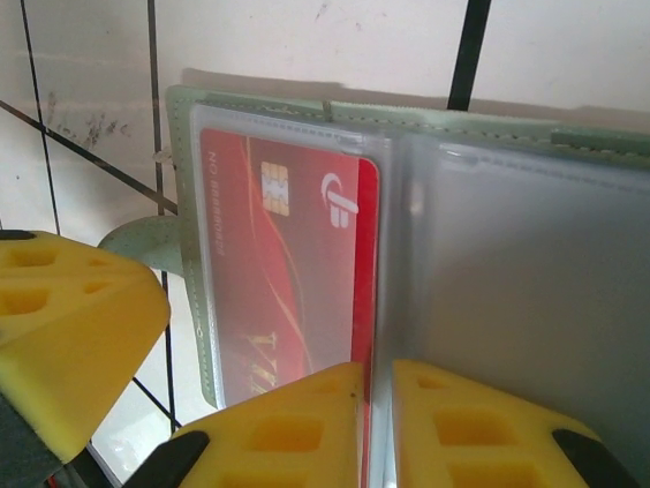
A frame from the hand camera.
To line the gripper up with the red credit card, it needs to move 2 centimeters left.
Ignoring sideways offset, the red credit card is ahead of the fingertips along the gripper's axis by 2 centimeters.
